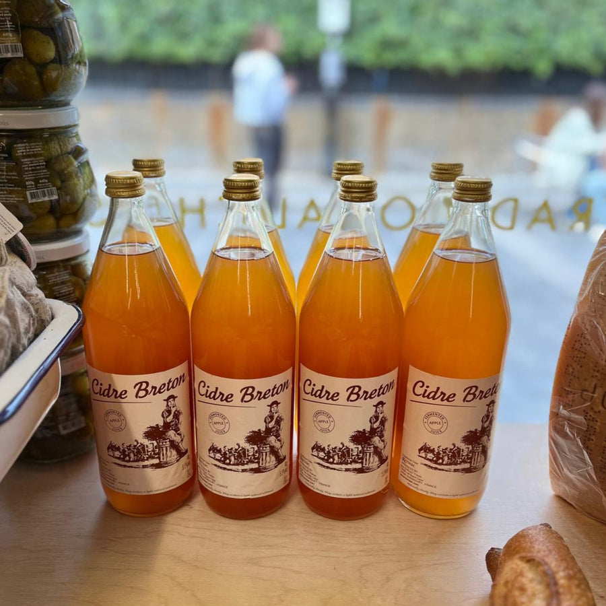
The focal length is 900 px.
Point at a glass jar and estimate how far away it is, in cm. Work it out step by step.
Position in the image: (64, 271)
Edges: (61, 240), (73, 351)
Size in pixels = √((73 - 61)² + (351 - 240)²) = 112 px
Real size ≈ 11.2 cm
Distance = focal length · real size / size in pixels = 900 · 11.2 / 112 = 90.0 cm
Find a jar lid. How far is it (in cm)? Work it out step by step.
Position in the image: (62, 248)
Edges: (35, 254), (89, 241)
Size in pixels = √((89 - 35)² + (254 - 241)²) = 56 px
Real size ≈ 5.6 cm
Distance = focal length · real size / size in pixels = 900 · 5.6 / 56 = 90.0 cm
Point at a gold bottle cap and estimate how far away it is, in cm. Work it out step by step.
Position in the image: (124, 184)
Edges: (105, 183), (143, 185)
Size in pixels = √((143 - 105)² + (185 - 183)²) = 38 px
Real size ≈ 3.3 cm
Distance = focal length · real size / size in pixels = 900 · 3.3 / 38 = 78.2 cm
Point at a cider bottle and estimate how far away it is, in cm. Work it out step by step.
Position in the image: (139, 362)
Edges: (122, 171), (149, 513)
Size in pixels = √((149 - 122)² + (513 - 171)²) = 343 px
Real size ≈ 32.2 cm
Distance = focal length · real size / size in pixels = 900 · 32.2 / 343 = 84.5 cm
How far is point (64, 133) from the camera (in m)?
0.897
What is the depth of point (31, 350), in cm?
73.0
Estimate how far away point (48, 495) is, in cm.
92.5
